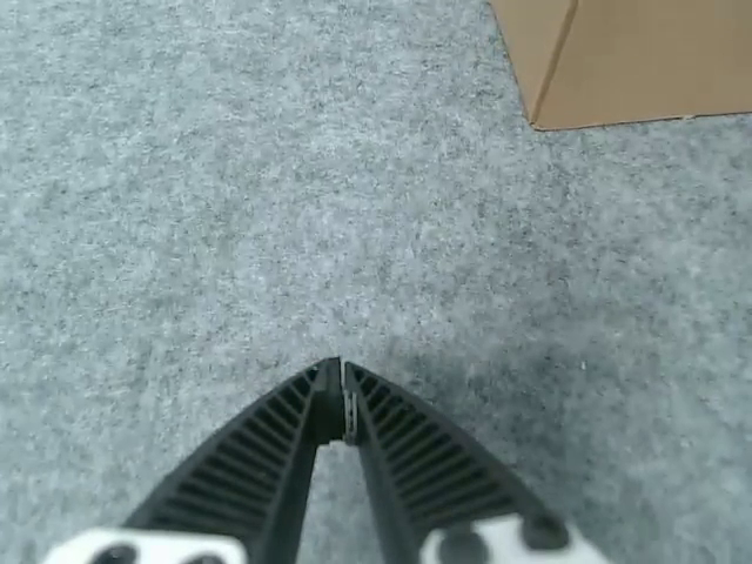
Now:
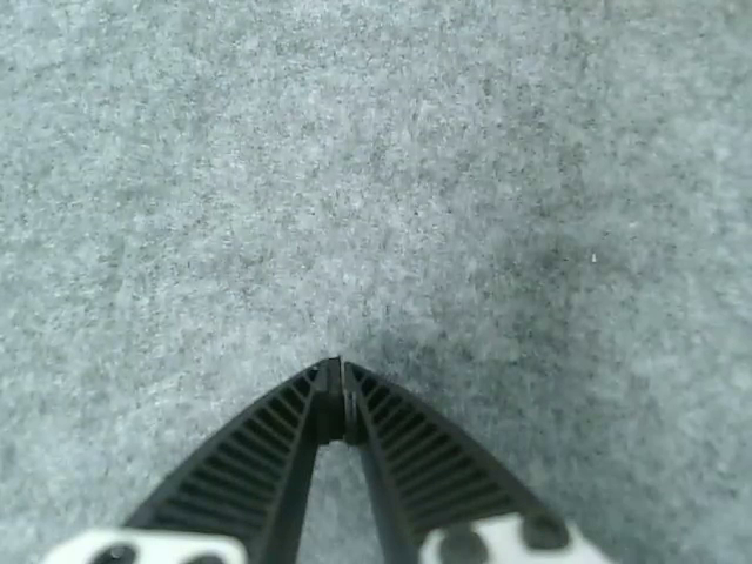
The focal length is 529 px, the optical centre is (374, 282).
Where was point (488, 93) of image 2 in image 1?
[481, 215]
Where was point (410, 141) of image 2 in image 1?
[413, 257]
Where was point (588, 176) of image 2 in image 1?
[574, 290]
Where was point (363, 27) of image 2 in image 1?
[371, 159]
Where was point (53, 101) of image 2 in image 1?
[96, 219]
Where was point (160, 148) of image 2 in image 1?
[189, 261]
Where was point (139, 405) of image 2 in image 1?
hidden
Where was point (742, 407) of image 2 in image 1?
[731, 510]
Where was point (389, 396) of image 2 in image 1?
on the gripper
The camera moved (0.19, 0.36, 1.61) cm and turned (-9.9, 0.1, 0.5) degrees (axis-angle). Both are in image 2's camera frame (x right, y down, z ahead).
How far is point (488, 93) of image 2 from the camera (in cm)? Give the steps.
Match in image 1: (481, 215)
Lens distortion: small
Without the rotation = (481, 215) rotated by (9.9, -0.1, -0.5) degrees = (483, 118)
Shift in y = 118 - 93 = 25 px
Pixels from centre = 118 - 282 = -164 px
Depth = (focal length · move down - pixels from centre · move ahead) / shift = (529 · 0.36 - (-164) · 1.61) / 25 = (190.44 - (-264.04)) / 25 = 454.48 / 25 = 18.2 cm
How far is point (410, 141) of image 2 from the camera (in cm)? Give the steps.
Match in image 1: (413, 257)
Lens distortion: small
Without the rotation = (413, 257) rotated by (9.9, -0.1, -0.5) degrees = (412, 163)
Shift in y = 163 - 141 = 22 px
Pixels from centre = 163 - 282 = -119 px
Depth = (focal length · move down - pixels from centre · move ahead) / shift = (529 · 0.36 - (-119) · 1.61) / 22 = (190.44 - (-191.59)) / 22 = 382.03 / 22 = 17.4 cm
